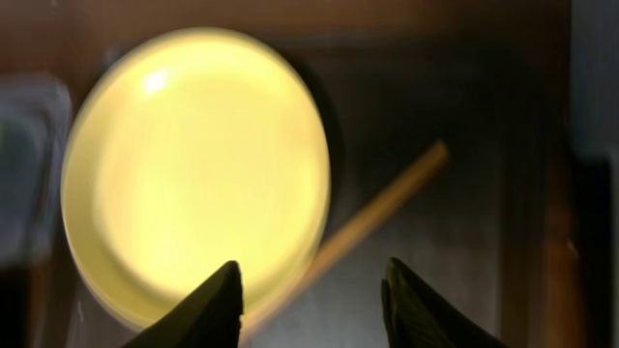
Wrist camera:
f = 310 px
The surface at column 601, row 106 closer than the surface at column 40, row 331?
yes

is the surface at column 351, row 278 nearer to camera compared to the surface at column 164, row 159
yes

If I'm looking through this camera, how far away is the surface at column 214, row 129?
The surface at column 214, row 129 sits 0.212 m from the camera.

